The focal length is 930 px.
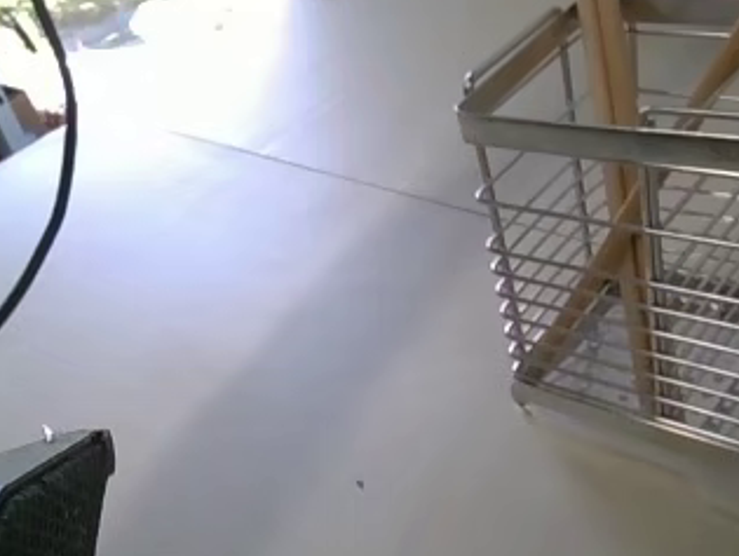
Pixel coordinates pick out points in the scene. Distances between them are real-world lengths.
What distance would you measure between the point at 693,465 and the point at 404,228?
0.236 meters

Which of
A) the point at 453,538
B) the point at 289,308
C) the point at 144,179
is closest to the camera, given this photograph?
the point at 453,538

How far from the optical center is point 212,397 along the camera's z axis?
17.67 inches

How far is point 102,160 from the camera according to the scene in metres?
0.730

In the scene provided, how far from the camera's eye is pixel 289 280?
1.705 feet

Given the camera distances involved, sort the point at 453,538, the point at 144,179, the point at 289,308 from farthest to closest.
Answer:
the point at 144,179 > the point at 289,308 > the point at 453,538

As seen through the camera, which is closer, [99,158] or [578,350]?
[578,350]

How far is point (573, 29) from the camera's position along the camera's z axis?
0.318 m

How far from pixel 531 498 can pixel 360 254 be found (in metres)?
0.211

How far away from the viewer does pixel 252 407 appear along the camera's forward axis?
17.12 inches

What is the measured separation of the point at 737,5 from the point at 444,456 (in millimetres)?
192

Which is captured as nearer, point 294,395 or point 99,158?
point 294,395

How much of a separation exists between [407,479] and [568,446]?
6.5 cm

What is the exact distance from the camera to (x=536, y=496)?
0.349 meters

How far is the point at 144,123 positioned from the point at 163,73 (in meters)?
0.100

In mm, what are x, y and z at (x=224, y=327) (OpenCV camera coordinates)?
(-79, 27, 496)

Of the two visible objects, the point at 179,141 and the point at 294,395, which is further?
the point at 179,141

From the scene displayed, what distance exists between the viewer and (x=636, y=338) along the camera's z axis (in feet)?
1.168

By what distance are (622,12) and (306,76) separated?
0.483 meters

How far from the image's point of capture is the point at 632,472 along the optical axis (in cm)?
34.7

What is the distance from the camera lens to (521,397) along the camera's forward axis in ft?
1.274

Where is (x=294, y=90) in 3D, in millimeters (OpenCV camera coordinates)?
(-60, -146, 744)

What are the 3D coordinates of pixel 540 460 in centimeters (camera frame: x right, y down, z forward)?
(6.7, 7.2, 36.3)
